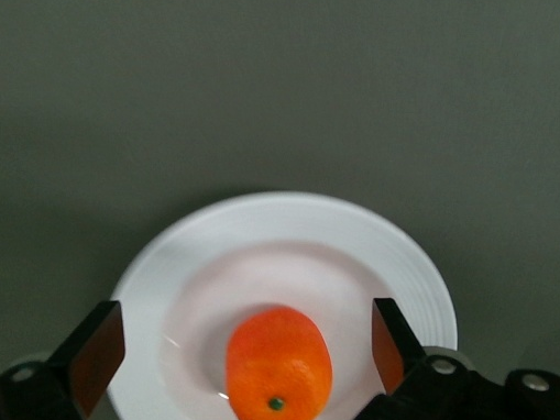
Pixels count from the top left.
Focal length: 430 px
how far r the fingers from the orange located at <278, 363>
3.6 inches.
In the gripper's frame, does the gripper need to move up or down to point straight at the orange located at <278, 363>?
Down.
